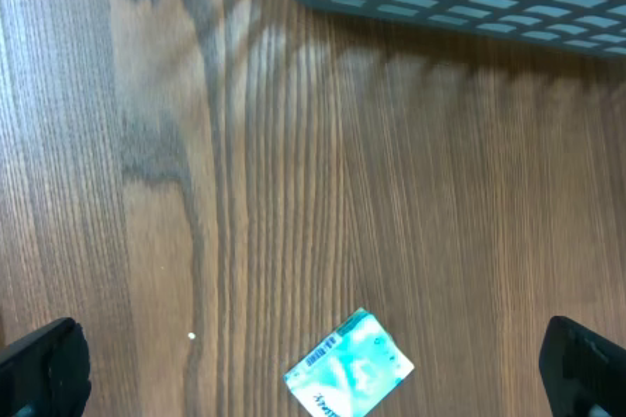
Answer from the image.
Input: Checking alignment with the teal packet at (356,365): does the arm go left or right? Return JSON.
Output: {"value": "right"}
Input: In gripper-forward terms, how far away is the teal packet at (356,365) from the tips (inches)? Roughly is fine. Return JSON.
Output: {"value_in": 6}
